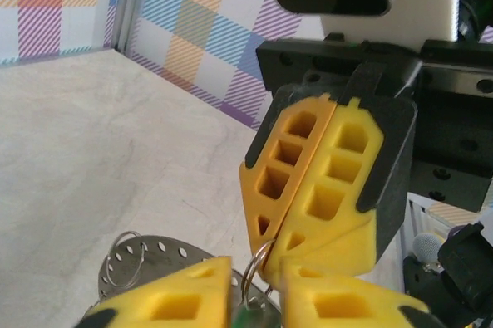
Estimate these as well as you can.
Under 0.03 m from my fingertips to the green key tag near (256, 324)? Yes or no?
yes
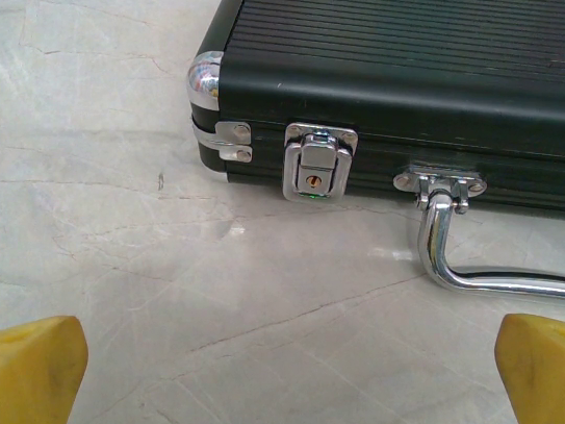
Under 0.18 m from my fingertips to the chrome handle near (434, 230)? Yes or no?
yes
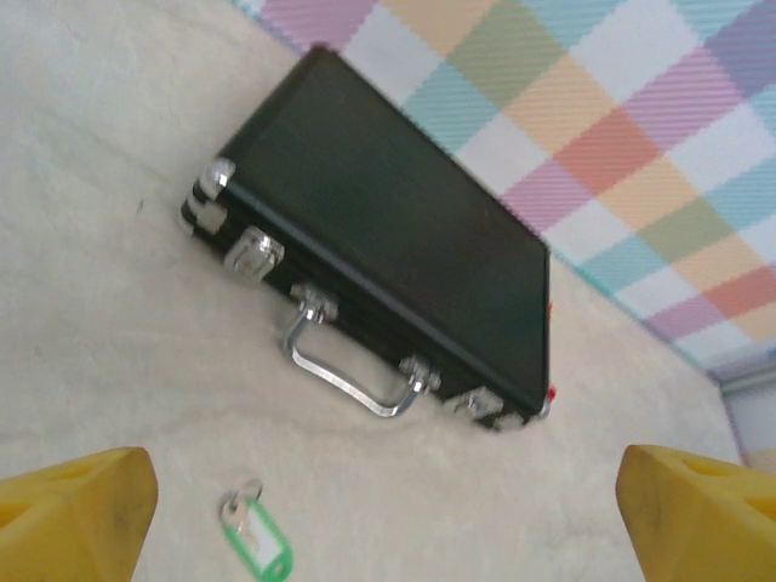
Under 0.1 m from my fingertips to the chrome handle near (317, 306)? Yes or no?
no
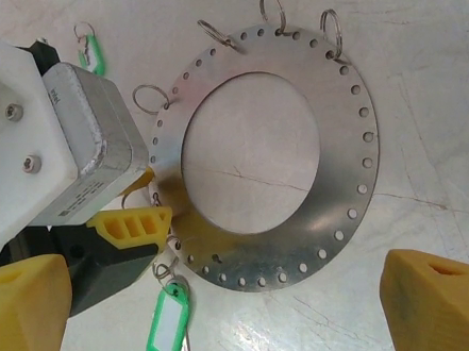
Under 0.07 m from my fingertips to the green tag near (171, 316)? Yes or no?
no
